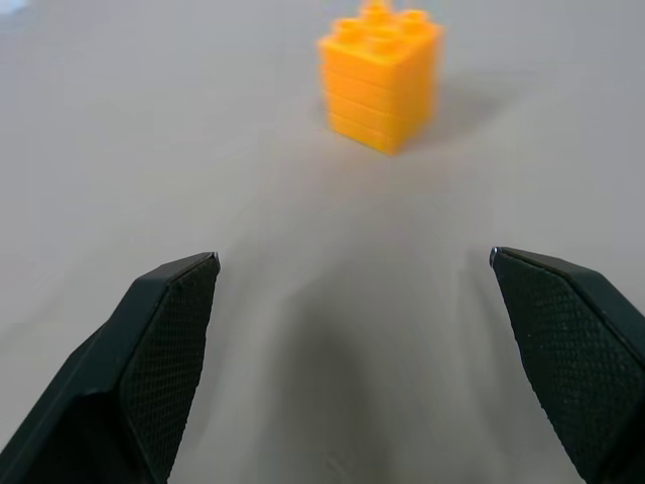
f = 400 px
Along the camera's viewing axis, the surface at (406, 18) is 13.7 centimetres out.
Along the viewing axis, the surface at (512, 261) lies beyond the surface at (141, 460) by 3.0 centimetres.
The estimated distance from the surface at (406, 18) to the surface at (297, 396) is 12.6 centimetres.
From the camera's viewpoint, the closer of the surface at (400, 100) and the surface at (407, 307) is the surface at (407, 307).
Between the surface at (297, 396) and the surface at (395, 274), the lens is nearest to the surface at (297, 396).
